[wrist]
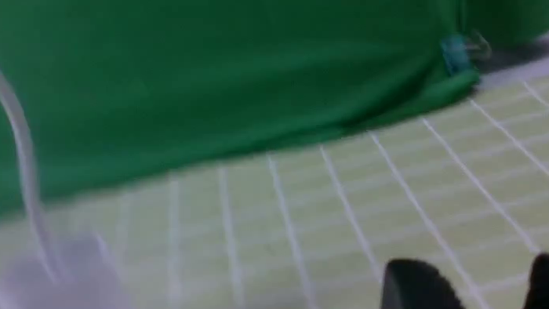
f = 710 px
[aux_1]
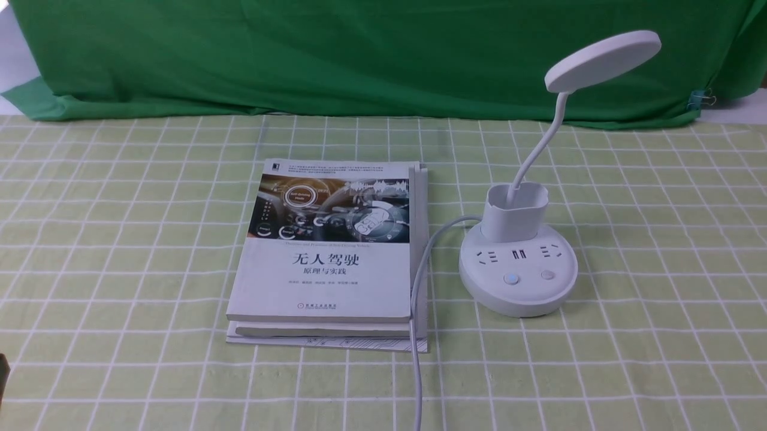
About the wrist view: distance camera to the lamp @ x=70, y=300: 41.2 cm.
